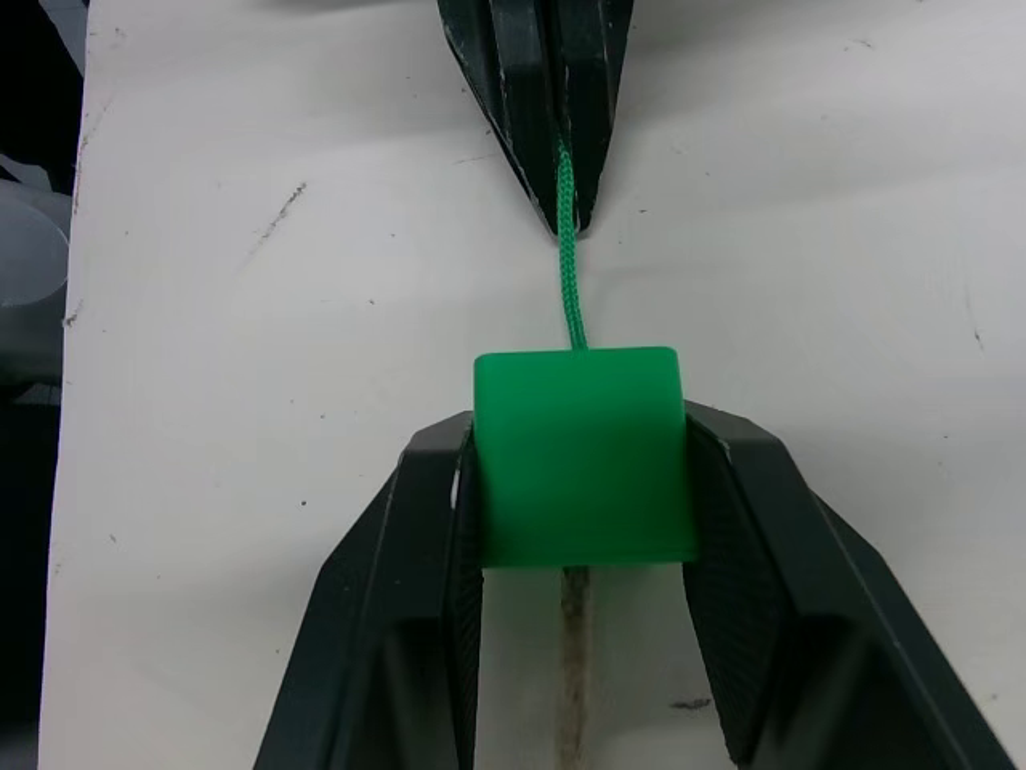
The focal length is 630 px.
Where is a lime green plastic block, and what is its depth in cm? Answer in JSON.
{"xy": [579, 429], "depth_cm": 8.1}
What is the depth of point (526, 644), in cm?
9.7
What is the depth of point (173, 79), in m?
0.135
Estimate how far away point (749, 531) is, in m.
0.064
